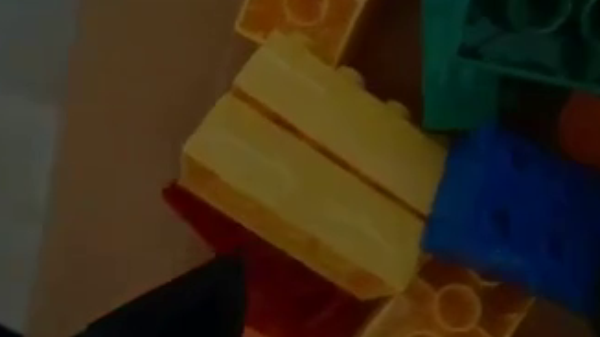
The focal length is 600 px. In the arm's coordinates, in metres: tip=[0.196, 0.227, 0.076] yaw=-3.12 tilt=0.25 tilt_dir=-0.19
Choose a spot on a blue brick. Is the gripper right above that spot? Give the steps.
Blue brick: at (529, 220)
Going straight down, the gripper lands at: (452, 199)
Error right in the picture ≈ 0.019 m
Error up in the picture ≈ -0.004 m
Picture right, in the arm's axes = (cos(yaw), sin(yaw)) = (cos(-3.12), sin(-3.12)) = (-1.000, -0.022)
Picture up, in the arm's axes = (-sin(yaw), cos(yaw)) = (0.022, -1.000)
Move = error right × picture right + error up × picture up = 0.019 × (-1.000, -0.022) + (-0.004) × (0.022, -1.000) = (-0.019, 0.004) m
Goal = tip + move = (0.196, 0.227) + (-0.019, 0.004) = (0.177, 0.231) m
Length of the move = √((-0.019)² + 0.004²) = 0.019 m
Lined up (within 0.02 m)? 0.019 < 0.02, so yes
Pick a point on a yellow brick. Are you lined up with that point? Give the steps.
Yellow brick: at (258, 174)
Going straight down, the gripper lands at: (452, 199)
Error right in the picture ≈ -0.048 m
Error up in the picture ≈ 0.005 m
Picture right, in the arm's axes = (cos(yaw), sin(yaw)) = (cos(-3.12), sin(-3.12)) = (-1.000, -0.022)
Picture up, in the arm's axes = (-sin(yaw), cos(yaw)) = (0.022, -1.000)
Move = error right × picture right + error up × picture up = -0.048 × (-1.000, -0.022) + 0.005 × (0.022, -1.000) = (0.048, -0.004) m
Goal = tip + move = (0.196, 0.227) + (0.048, -0.004) = (0.244, 0.223) m
Length of the move = √(0.048² + (-0.004)²) = 0.048 m
Lined up (within 0.02 m)? 0.048 ≥ 0.02, so no
